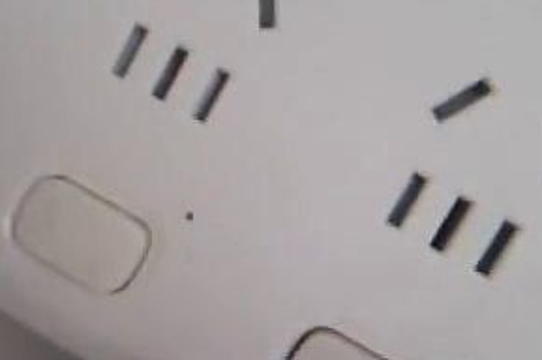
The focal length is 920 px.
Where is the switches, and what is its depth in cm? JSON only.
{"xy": [83, 233], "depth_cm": 12.7}
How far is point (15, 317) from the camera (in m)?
0.130
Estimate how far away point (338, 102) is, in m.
0.121
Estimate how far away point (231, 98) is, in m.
0.123
